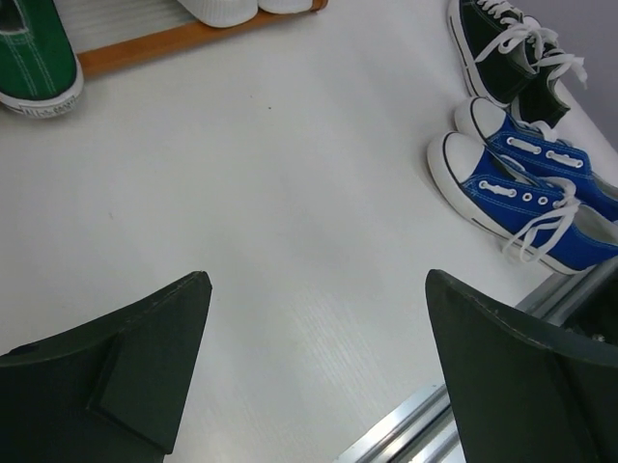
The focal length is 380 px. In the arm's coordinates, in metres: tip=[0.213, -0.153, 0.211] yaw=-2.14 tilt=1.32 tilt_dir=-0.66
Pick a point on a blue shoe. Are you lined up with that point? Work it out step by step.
Blue shoe: at (535, 212)
Spot straight below the gripper: (244, 348)
Offset right in the picture ≈ 0.314 m
Offset up in the picture ≈ 0.158 m
Picture right, in the arm's axes = (cos(yaw), sin(yaw)) = (cos(-2.14), sin(-2.14)) = (-0.539, -0.842)
Picture up, in the arm's axes = (-sin(yaw), cos(yaw)) = (0.842, -0.539)
Move = offset right * picture right + offset up * picture up = 0.314 * (-0.539, -0.842) + 0.158 * (0.842, -0.539) = (-0.036, -0.350) m
Goal = tip + move = (0.213, -0.153) + (-0.036, -0.350) = (0.177, -0.503) m
Length of the move = sqrt((-0.036)^2 + (-0.350)^2) = 0.352 m
Lined up (within 0.02 m)? 0.352 >= 0.02, so no
